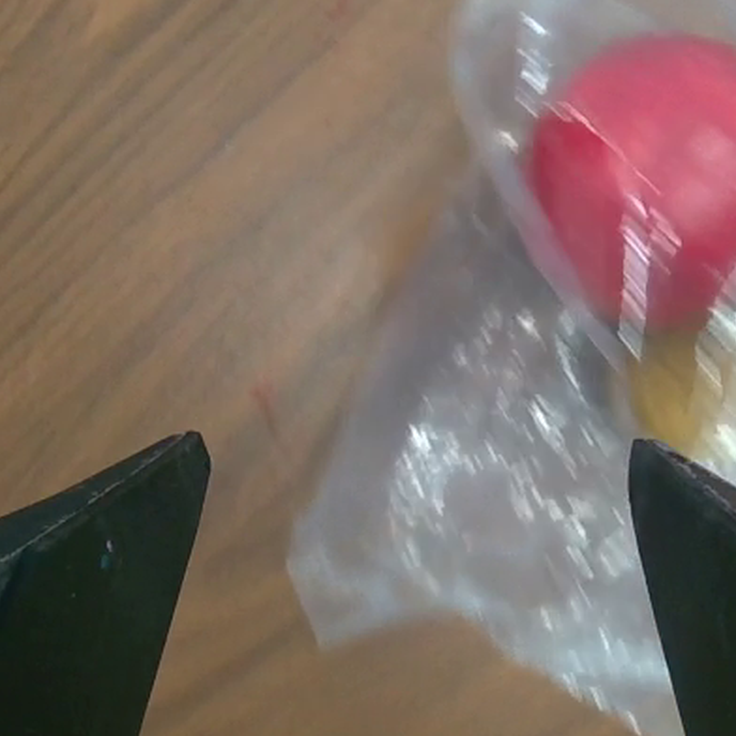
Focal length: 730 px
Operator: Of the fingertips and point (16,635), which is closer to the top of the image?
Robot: The fingertips are closer to the top edge than point (16,635).
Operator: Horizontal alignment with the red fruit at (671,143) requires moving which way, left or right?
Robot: right
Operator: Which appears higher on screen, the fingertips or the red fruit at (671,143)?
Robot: The red fruit at (671,143) is higher in the 2D image.
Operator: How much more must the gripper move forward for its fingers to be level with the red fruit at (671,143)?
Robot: That'd be 6.4 centimetres.
